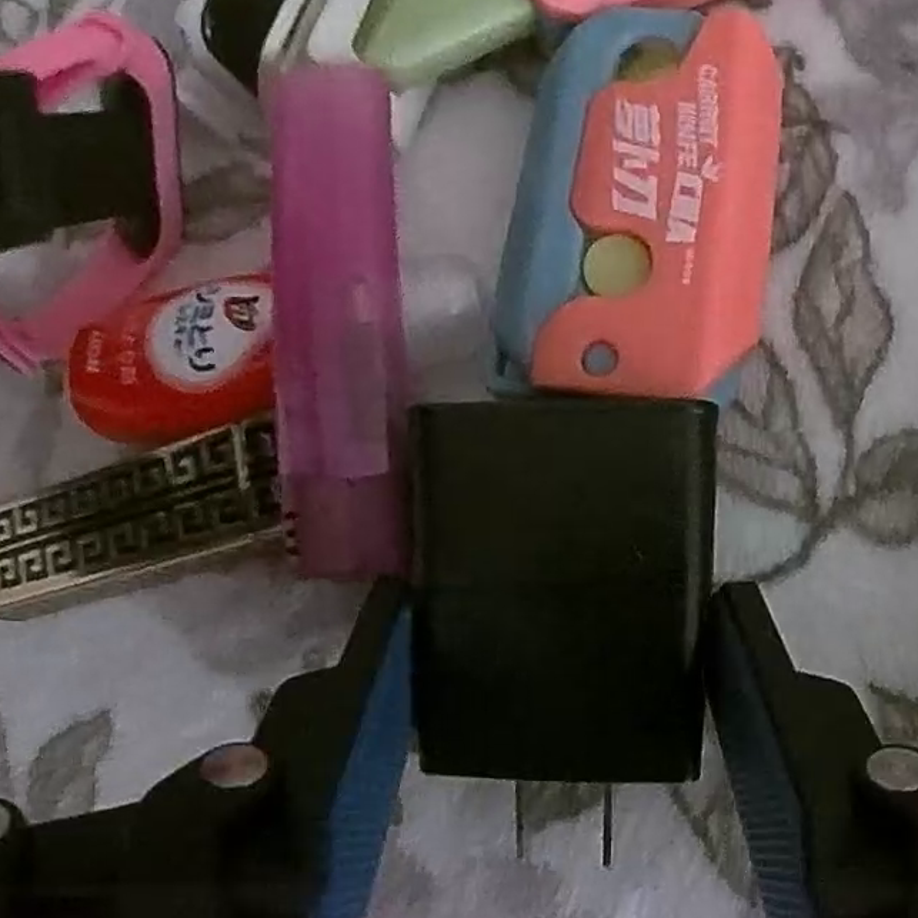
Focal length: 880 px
Q: For a two-finger grasp, how wide is the black plug adapter near <558, 514>? A rough figure will do. Say it as you would aloud.
A: Thirty-six millimetres
